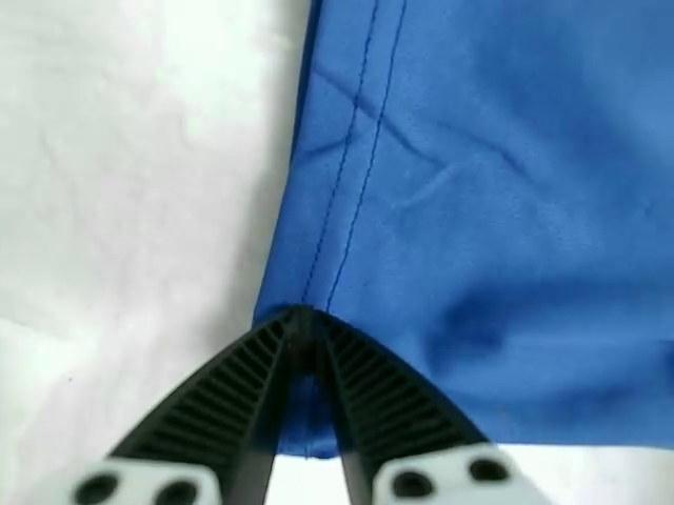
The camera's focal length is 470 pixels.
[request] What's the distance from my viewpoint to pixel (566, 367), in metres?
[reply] 0.139 metres
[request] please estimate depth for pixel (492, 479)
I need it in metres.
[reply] 0.077 metres
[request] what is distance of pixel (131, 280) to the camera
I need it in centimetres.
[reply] 13.8 centimetres
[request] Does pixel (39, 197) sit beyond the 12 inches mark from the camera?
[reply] No
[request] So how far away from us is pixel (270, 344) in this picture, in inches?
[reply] 4.5 inches
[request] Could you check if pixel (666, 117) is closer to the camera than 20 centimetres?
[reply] Yes
